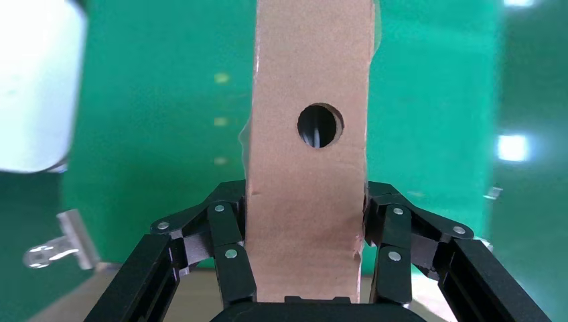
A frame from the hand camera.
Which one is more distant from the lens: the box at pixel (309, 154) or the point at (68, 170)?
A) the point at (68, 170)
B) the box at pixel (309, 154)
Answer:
A)
